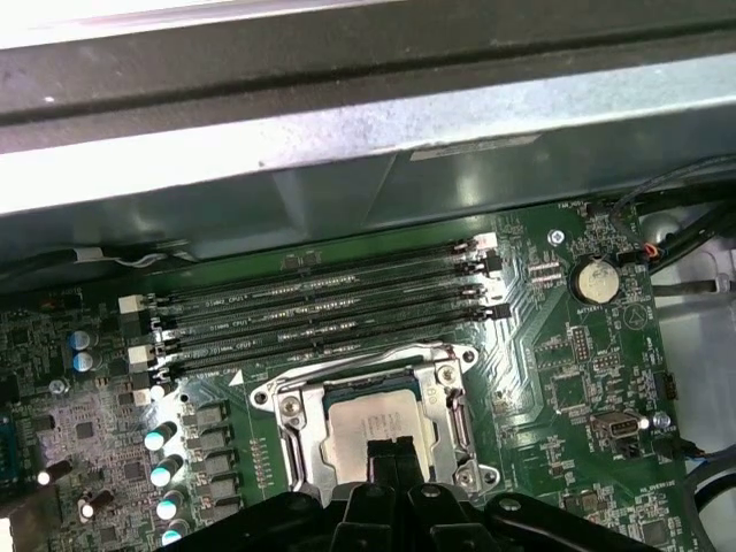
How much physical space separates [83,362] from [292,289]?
0.090m

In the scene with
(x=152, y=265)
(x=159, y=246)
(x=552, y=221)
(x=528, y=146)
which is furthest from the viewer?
(x=552, y=221)

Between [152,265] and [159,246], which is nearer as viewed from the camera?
[159,246]

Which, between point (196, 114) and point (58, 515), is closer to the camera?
point (196, 114)

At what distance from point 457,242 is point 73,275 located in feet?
0.520

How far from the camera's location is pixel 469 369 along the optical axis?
208 mm

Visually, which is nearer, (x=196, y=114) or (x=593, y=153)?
(x=196, y=114)

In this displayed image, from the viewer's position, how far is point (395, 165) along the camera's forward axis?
10.6 centimetres

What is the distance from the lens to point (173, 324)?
0.192m

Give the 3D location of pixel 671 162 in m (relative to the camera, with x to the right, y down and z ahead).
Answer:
(0.114, -0.044, 0.168)

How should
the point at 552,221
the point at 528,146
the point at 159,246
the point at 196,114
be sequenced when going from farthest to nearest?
the point at 552,221
the point at 159,246
the point at 528,146
the point at 196,114

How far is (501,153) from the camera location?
113 mm

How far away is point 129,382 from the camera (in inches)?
7.61

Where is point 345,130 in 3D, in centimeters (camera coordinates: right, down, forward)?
(-0.2, -1.8, 5.6)

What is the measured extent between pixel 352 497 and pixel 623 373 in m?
0.167

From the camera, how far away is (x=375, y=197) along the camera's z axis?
13.7cm

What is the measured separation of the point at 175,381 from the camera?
0.195 meters

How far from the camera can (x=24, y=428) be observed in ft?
0.621

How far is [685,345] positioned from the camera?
0.233 metres

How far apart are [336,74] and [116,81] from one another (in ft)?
0.083

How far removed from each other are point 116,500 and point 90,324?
0.248 feet

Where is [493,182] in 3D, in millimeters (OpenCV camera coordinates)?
(41, -32, 147)

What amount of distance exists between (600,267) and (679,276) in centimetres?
6.2
